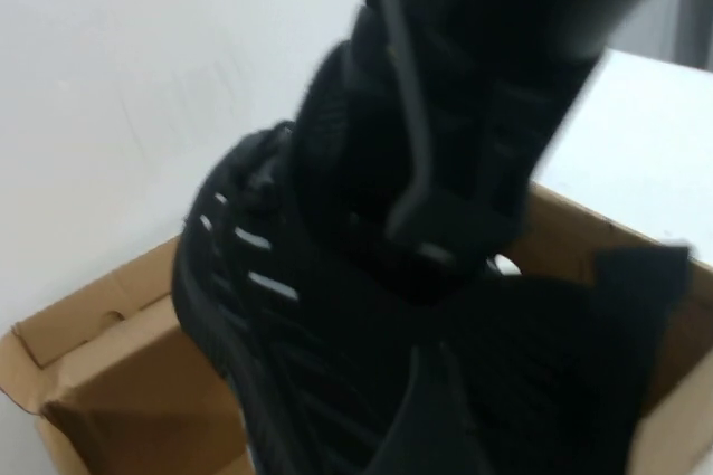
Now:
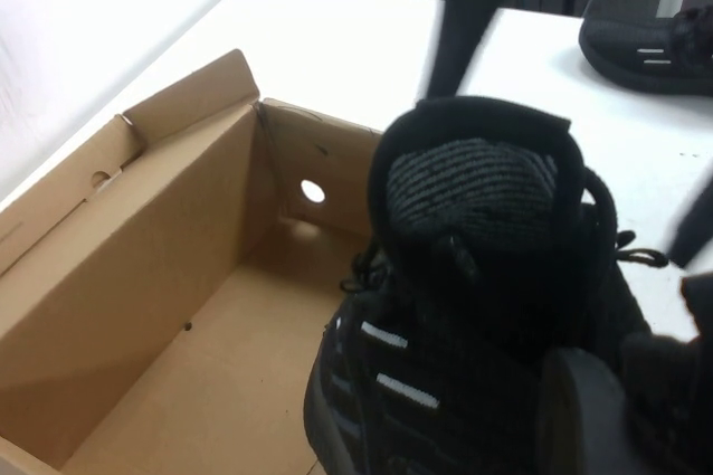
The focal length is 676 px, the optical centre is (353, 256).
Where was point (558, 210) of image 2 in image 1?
moved
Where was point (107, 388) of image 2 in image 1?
[223, 438]
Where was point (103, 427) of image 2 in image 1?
out of view
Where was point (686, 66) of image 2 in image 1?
out of view
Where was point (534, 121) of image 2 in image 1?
moved
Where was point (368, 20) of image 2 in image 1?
[623, 89]
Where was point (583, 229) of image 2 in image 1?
moved
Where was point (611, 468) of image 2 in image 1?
on the gripper
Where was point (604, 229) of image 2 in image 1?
moved
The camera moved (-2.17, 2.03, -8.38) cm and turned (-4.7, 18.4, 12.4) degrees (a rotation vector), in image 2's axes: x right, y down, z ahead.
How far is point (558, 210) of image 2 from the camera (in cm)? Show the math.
In image 1: it moved, so can't triangulate
Depth ≈ 14.0 cm
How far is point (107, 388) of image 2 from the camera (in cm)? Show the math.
In image 1: (223, 438)
Lens distortion: small
Corrected for the turn = (223, 438) rotated by (4.7, -18.4, -12.4) degrees = (24, 447)
Shift in x = 24 − 107 = -83 px
Pixels from centre = 24 − 353 = -329 px
Depth = (focal length × move right − pixels from centre × move ahead) ÷ shift = (676 × (-2.17) − (-329) × (-8.38)) ÷ (-83) = (-1466.92 − 2757.02) ÷ (-83) = -4223.94 ÷ (-83) = 50.9 cm
